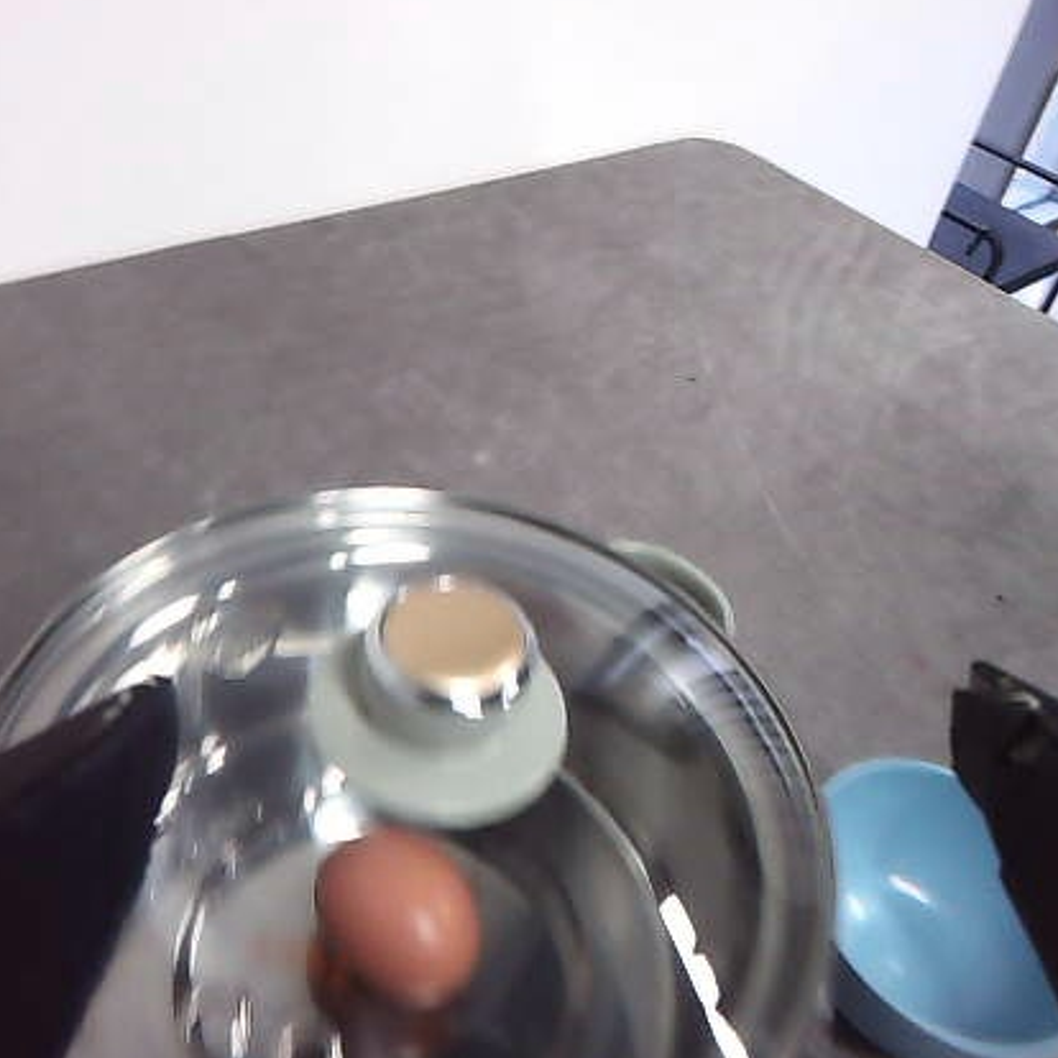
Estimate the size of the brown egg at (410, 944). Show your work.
True size ~ 5.6 cm
Edges: (358, 838), (440, 1003)
Apparent size = sqrt((440 - 358)**2 + (1003 - 838)**2) = 184 px
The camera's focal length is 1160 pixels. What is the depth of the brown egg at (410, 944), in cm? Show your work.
Depth = focal length * true size / apparent size = 1160 * 5.6 / 184 = 35.3 cm
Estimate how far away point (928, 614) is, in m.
0.65
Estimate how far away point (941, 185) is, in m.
1.64
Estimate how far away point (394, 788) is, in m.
0.30
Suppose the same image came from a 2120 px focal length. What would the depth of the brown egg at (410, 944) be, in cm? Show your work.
Depth = focal length * true size / apparent size = 2120 * 5.6 / 184 = 64.5 cm
